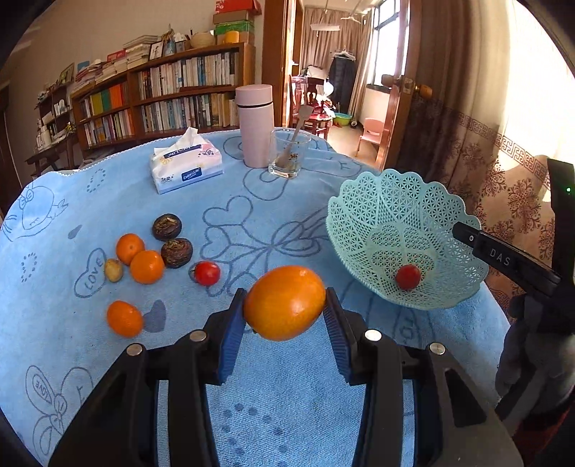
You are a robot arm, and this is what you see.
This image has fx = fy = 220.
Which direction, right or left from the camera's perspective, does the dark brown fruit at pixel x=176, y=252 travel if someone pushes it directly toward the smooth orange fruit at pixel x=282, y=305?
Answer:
Right
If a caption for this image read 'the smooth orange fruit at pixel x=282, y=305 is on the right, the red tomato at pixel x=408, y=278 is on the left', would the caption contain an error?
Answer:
Yes
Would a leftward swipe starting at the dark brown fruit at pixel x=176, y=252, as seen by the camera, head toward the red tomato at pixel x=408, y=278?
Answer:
No
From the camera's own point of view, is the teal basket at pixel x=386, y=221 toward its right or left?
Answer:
Right
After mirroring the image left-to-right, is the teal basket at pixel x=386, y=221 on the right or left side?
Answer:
Left
